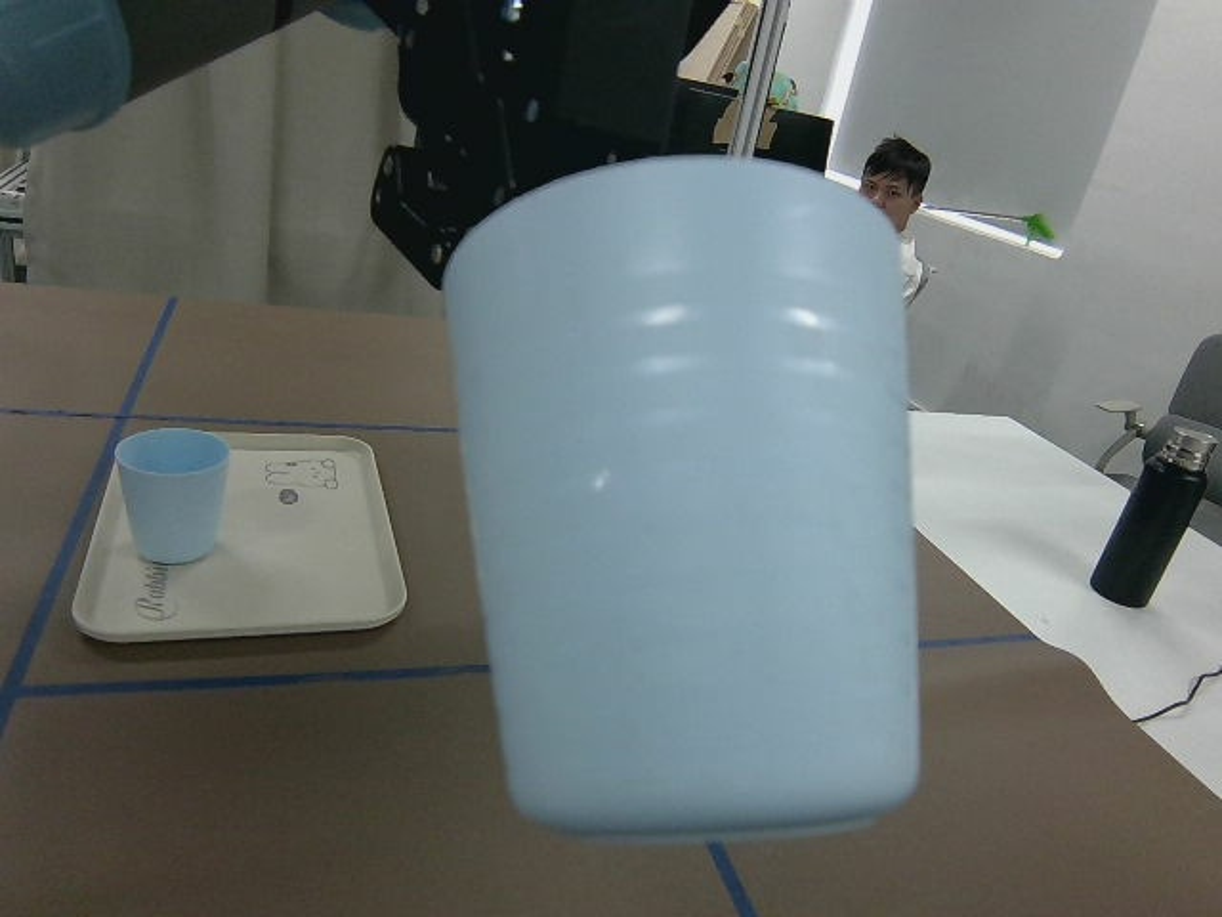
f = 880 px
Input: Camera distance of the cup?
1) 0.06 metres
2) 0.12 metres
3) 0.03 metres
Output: 2
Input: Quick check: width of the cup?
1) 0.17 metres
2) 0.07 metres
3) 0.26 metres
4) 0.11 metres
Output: 2
